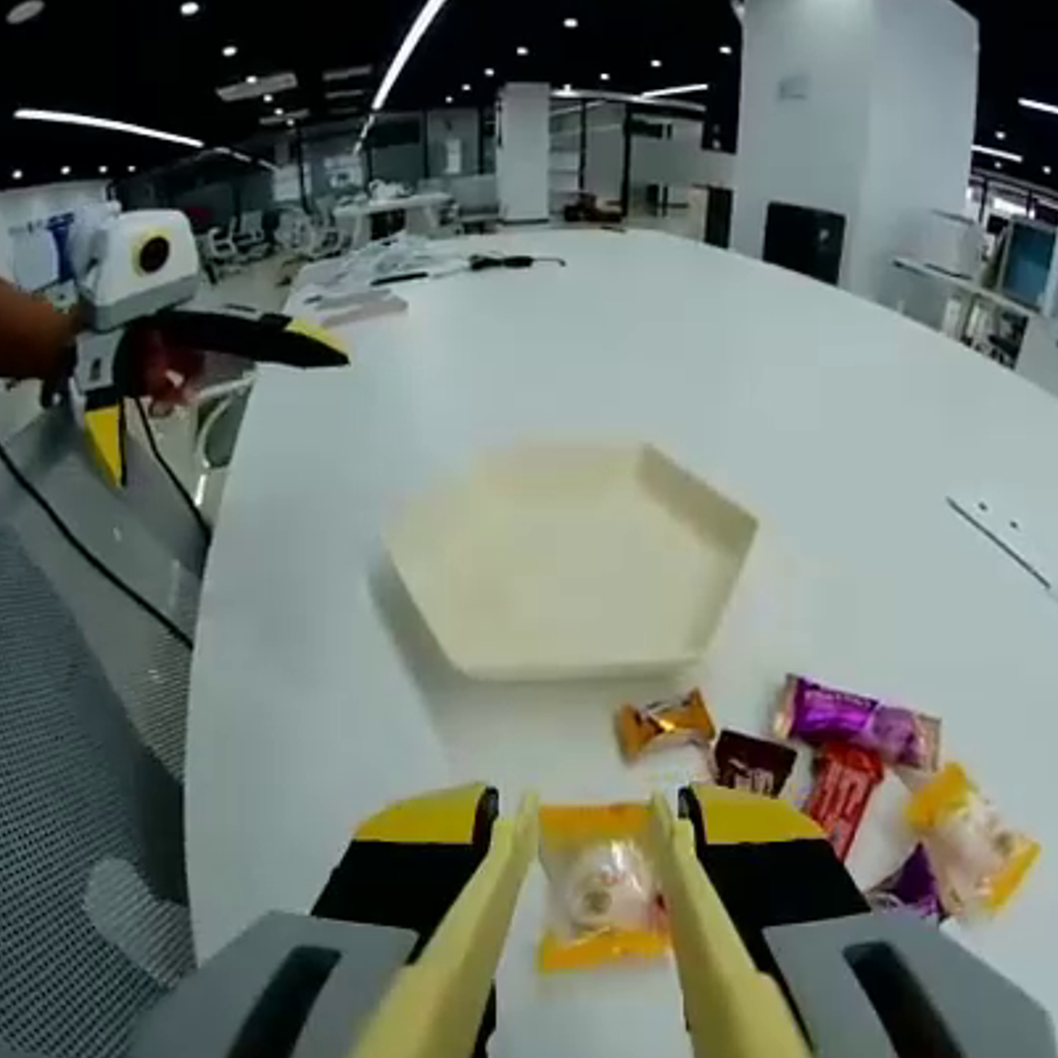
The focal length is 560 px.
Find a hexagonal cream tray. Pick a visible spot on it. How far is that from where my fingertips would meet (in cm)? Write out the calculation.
Where the fingertips would meet: pixel (640, 778), depth: about 12.8 cm
Hexagonal cream tray: pixel (568, 560), depth: about 33.6 cm
Forward = object depth - fingertip depth = 33.6 - 12.8 = 20.8 cm
Right of the fingertips: about -2.7 cm
Down from the fingertips: about -4.9 cm
Distance = sqrt(forward^2 + right^2 + down^2) = sqrt(20.8^2 + (-2.7)^2 + (-4.9)^2) = 21.5 cm
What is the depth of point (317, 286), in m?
1.03
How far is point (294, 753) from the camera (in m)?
0.23
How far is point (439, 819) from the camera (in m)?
0.09
